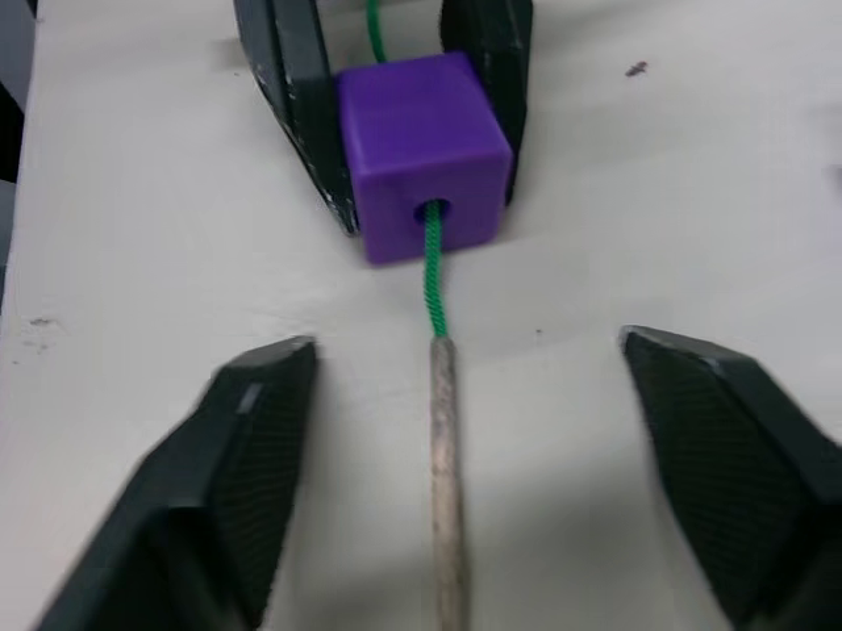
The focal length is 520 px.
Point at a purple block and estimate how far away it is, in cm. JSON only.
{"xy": [422, 137], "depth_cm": 9.6}
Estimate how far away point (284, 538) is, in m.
0.083
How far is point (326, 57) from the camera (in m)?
0.101
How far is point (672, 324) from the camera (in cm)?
10.5
